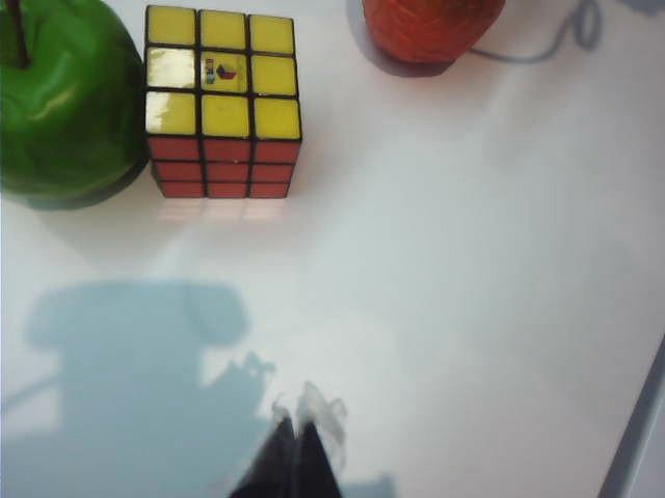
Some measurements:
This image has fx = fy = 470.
Prompt: What depth would a depth sensor at the camera report for the small colour logo located at 219,71 in mm?
Response: 178 mm

Prompt: what is distance of the spot at pixel 521,439 to the camera
In mm, please.
Response: 227 mm

Prompt: At what distance from the camera does the spot at pixel 116,471 appear in mm?
Response: 186 mm

